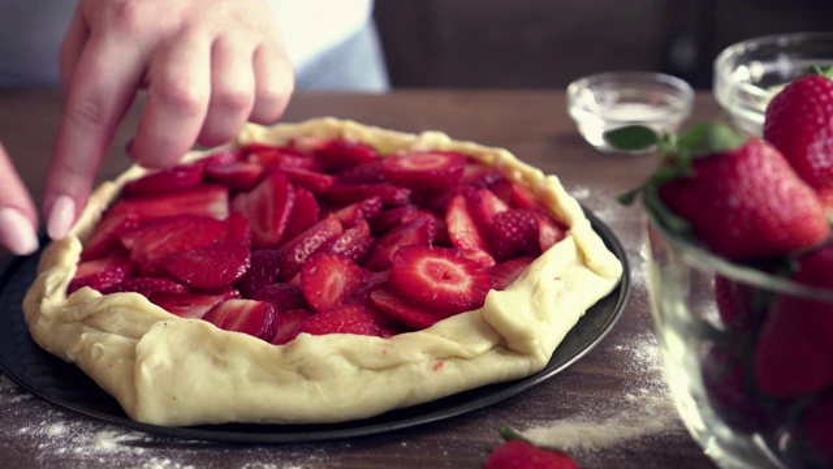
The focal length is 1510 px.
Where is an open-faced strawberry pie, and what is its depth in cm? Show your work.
Location: (315, 275)
Edge pixels: (24, 306), (607, 249)
Apparent size = √((607 - 24)² + (306 - 249)²) = 586 px
Physical size ≈ 24.2 cm
Depth = focal length · physical size / apparent size = 1510 · 24.2 / 586 = 62.4 cm
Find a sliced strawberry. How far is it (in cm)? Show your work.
Location: (180, 203)
Edge pixels: (111, 209), (228, 199)
Apparent size = √((228 - 111)² + (209 - 199)²) = 117 px
Physical size ≈ 5.4 cm
Depth = focal length · physical size / apparent size = 1510 · 5.4 / 117 = 69.7 cm
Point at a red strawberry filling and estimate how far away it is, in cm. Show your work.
Location: (319, 240)
Edge pixels: (85, 248), (561, 232)
Apparent size = √((561 - 85)² + (248 - 232)²) = 476 px
Physical size ≈ 20.4 cm
Depth = focal length · physical size / apparent size = 1510 · 20.4 / 476 = 64.7 cm
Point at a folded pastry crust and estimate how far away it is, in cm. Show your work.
Location: (315, 364)
Edge pixels: (44, 348), (617, 280)
Apparent size = √((617 - 44)² + (348 - 280)²) = 577 px
Physical size ≈ 22.1 cm
Depth = focal length · physical size / apparent size = 1510 · 22.1 / 577 = 57.8 cm
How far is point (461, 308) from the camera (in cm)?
59.5
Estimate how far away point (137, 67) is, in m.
0.670
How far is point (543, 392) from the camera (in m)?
0.596
